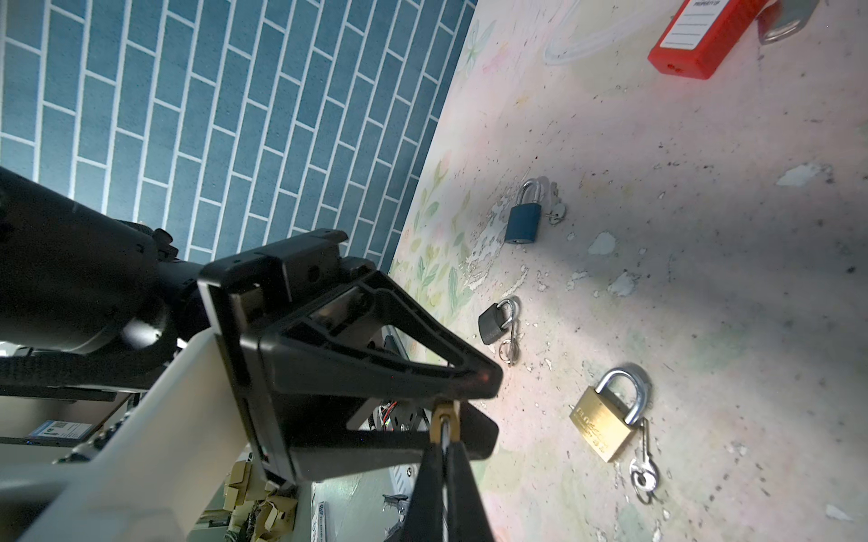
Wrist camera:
Find the depth of the small black padlock located at (495, 322).
=> About 12.0 inches
Determine the length of the brass padlock located at (607, 427).
=> About 2.1 inches
Measure how far the blue lock located at (522, 222) and the brass padlock located at (607, 427) are from each other.
=> About 7.1 inches
Of the two, the blue lock and the brass padlock located at (607, 427), which is closest to the camera?
=> The brass padlock
Range to the white label located at (697, 17)?
=> About 7.4 inches
